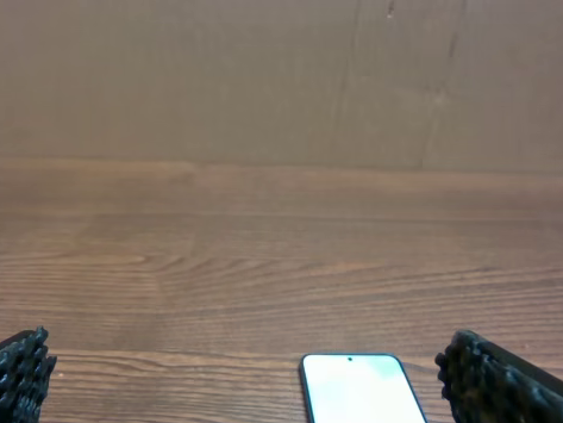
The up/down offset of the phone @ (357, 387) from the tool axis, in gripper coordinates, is 0.157 m down.
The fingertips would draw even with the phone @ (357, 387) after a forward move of 0.121 m.
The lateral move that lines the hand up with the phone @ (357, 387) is 0.089 m right.
